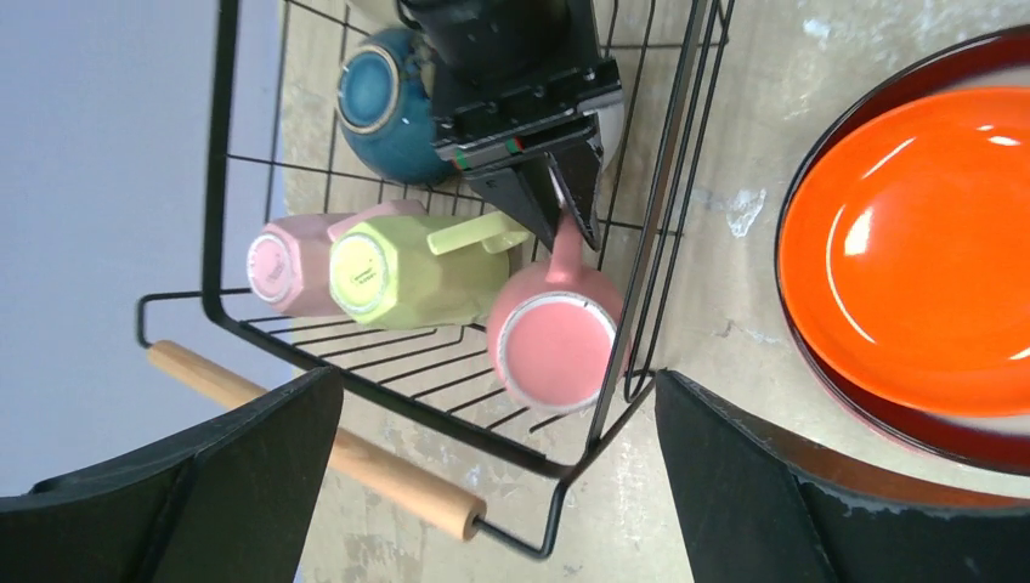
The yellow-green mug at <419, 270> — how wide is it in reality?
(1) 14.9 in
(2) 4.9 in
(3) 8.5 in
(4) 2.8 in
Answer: 4
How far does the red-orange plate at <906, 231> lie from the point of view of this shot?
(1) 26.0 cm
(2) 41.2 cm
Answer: 1
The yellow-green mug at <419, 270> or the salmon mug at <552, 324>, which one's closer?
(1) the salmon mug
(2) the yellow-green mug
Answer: 1
